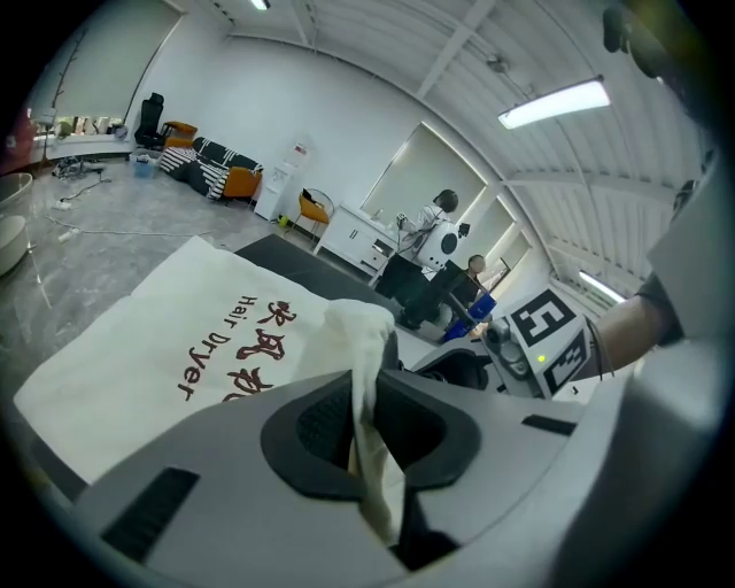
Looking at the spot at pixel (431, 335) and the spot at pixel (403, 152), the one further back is the spot at pixel (403, 152).
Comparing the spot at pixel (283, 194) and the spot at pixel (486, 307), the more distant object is the spot at pixel (283, 194).
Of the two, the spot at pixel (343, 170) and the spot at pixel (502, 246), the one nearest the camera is the spot at pixel (343, 170).
